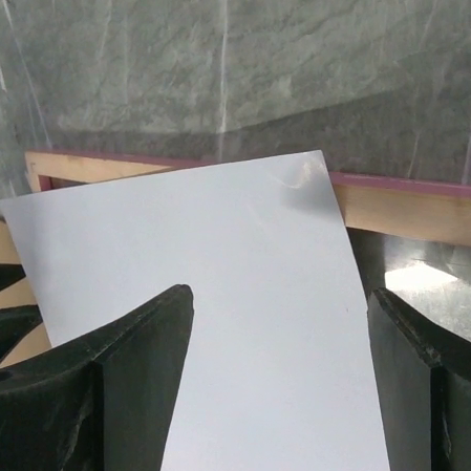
Is it a move to the right to line the TCP up with the pane @ x=461, y=283?
=> yes
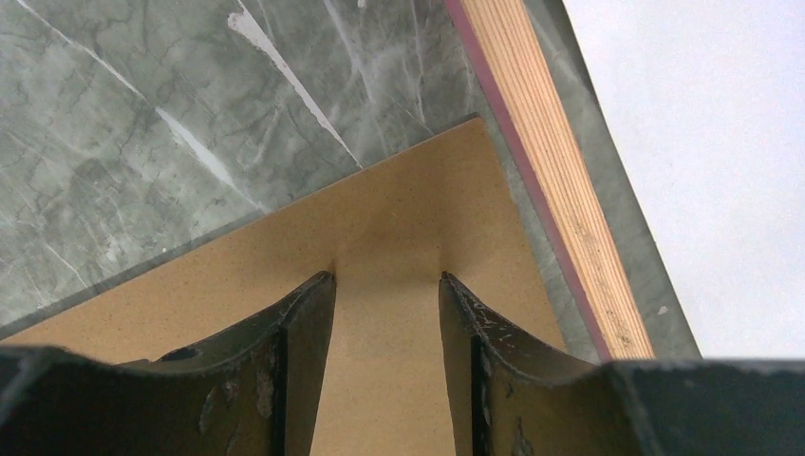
Is it a move to the right to line the TCP up with the brown backing board @ x=418, y=218?
=> yes
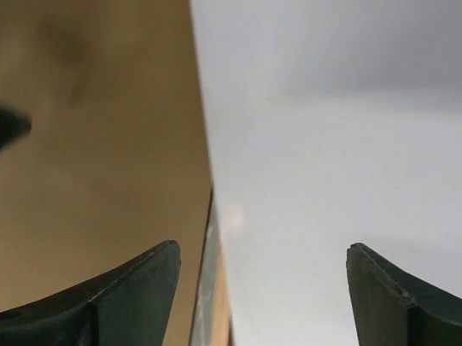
Is it a move to the right to line the TCP up with the brown backing board @ x=93, y=191?
=> no
